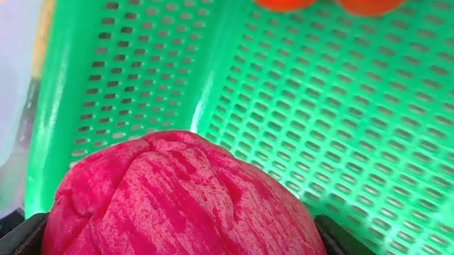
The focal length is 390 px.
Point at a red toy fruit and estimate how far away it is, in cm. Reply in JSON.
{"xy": [182, 236], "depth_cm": 7.6}
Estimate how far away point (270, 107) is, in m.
0.225
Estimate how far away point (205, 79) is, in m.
0.245
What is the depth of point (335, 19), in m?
0.197
